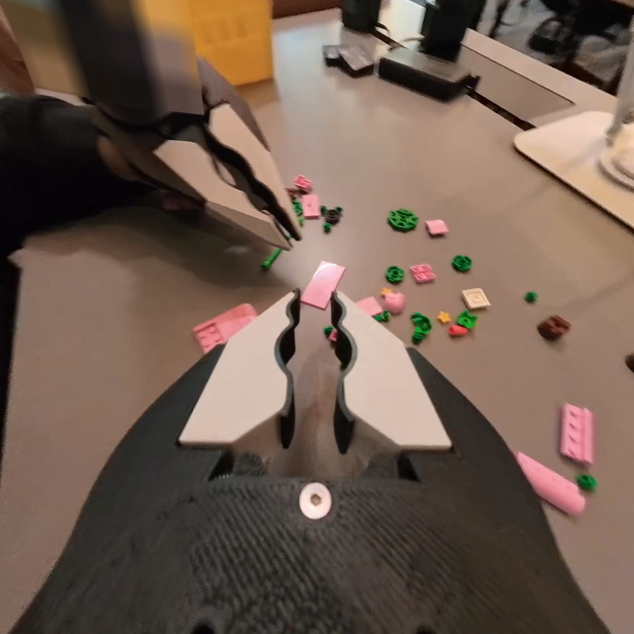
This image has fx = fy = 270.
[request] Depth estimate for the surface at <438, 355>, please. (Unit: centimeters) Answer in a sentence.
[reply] I'd say 19.9 cm.
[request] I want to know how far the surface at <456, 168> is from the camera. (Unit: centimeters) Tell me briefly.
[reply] About 30.6 cm.
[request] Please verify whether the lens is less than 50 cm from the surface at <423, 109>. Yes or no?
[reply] Yes
